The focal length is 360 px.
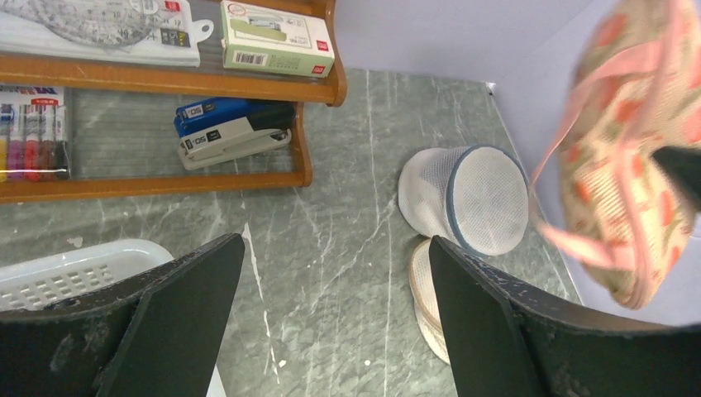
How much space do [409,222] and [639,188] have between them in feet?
0.988

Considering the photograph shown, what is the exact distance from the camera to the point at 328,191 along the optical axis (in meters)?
0.534

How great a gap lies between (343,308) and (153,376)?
1.329 ft

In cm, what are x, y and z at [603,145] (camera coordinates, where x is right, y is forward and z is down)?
(21.4, 29.8, -4.7)

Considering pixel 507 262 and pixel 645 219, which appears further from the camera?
pixel 507 262

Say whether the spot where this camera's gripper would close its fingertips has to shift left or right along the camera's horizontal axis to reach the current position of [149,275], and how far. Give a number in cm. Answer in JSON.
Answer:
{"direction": "left", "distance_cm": 4.8}

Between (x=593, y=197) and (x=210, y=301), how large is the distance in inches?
12.69

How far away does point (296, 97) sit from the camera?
0.377 metres

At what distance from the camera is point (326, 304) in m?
0.466

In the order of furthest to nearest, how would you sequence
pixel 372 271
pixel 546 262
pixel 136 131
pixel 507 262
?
1. pixel 546 262
2. pixel 507 262
3. pixel 372 271
4. pixel 136 131

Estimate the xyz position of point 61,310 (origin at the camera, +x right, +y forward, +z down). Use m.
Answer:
(-0.057, 0.070, 0.022)

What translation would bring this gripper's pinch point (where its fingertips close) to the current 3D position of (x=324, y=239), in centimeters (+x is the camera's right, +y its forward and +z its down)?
(-2.9, 35.1, 3.7)

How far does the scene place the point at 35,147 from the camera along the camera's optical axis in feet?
1.198

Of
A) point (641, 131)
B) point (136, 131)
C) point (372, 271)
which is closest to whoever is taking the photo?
point (641, 131)

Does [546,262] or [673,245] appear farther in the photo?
[546,262]

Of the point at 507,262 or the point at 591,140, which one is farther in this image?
the point at 507,262

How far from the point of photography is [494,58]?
0.758m

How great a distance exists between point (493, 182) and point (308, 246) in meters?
0.288

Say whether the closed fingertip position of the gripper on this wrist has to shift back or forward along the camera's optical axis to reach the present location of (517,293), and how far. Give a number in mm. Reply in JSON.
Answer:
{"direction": "back", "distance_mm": 63}

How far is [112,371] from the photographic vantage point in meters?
0.069

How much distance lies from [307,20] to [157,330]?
1.216 ft

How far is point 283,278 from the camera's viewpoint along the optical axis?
17.91 inches

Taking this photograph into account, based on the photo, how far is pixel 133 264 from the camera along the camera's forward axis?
31.3 cm

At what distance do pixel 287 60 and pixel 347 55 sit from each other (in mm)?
297

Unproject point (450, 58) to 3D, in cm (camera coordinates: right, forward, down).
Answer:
(20.3, 71.8, -28.8)

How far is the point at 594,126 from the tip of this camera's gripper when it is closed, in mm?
270

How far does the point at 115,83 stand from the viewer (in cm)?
29.8
